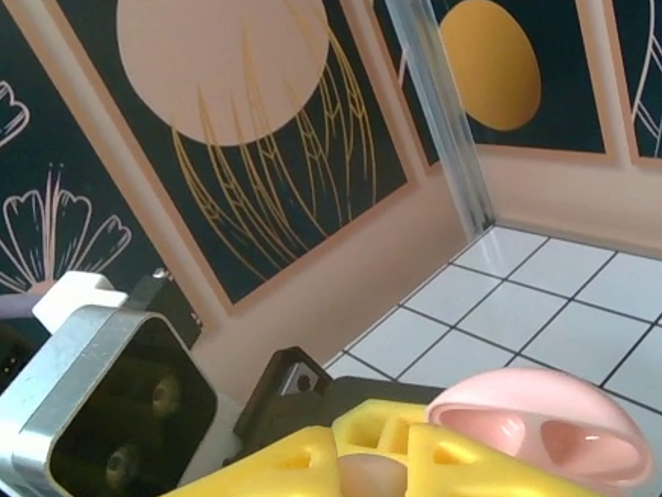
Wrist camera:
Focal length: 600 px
Tell me how far into the scene the spot at pixel x=94, y=455 sits, measured from the camera. Answer in a sentence. That's 130 mm.
How far back from the lens is the spot at pixel x=76, y=179? Tell me briefly. Maybe 632 mm.
Which one is more in the foreground, the spot at pixel x=350, y=218 or the spot at pixel x=647, y=281? Tell me briefly. Should be the spot at pixel x=647, y=281.
Is the spot at pixel x=18, y=184 nearer the camera than the spot at pixel x=14, y=494, or is it the reverse? Answer in a sentence. The nearer one is the spot at pixel x=14, y=494.
Quick one: depth of the spot at pixel x=128, y=181? Tell me briefly. Around 660 mm.
Q: distance between the spot at pixel x=76, y=179 and the spot at pixel x=647, y=281? Tell me briefly. Looks like 628 mm.
How distant is the spot at pixel x=18, y=184 from the spot at pixel x=94, y=455? Answer in a sentence. They're about 549 mm apart.
